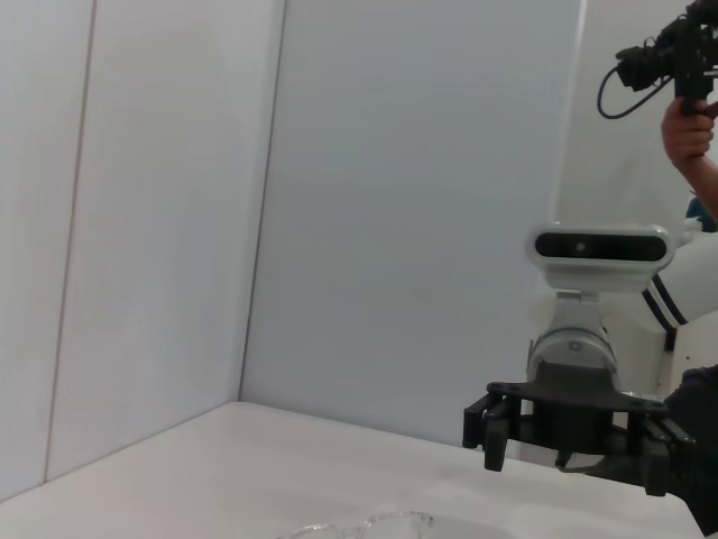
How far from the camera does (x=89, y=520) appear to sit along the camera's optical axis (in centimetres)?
57.2

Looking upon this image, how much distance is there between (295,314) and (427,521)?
1.256 ft

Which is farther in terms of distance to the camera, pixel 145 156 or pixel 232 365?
pixel 232 365

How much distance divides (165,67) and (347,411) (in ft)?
1.631

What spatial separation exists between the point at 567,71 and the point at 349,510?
0.571 meters

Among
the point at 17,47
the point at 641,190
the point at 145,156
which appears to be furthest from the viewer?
the point at 641,190

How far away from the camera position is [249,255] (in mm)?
937

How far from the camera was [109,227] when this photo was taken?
63.5 cm

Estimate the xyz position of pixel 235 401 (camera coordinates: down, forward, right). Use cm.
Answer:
(18.1, 95.9, -16.3)

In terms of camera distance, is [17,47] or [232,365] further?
[232,365]

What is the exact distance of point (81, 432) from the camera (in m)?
0.648

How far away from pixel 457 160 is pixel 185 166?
34.2 cm

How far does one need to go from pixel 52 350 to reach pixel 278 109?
482 millimetres

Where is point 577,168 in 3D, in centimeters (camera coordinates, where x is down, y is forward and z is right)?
(-33.3, 221.1, 72.5)

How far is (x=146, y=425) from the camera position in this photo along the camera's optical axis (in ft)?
2.472

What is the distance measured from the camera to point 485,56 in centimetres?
86.2

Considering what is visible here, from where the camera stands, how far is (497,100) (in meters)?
0.861

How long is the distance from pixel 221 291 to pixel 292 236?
0.430ft

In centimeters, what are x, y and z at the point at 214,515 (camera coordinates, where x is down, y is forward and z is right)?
(21.7, 61.3, -12.2)

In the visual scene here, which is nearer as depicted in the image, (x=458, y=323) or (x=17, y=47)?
(x=17, y=47)

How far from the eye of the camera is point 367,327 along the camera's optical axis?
0.919 metres

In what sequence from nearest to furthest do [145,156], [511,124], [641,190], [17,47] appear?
[17,47] < [145,156] < [511,124] < [641,190]

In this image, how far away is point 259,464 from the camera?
742mm
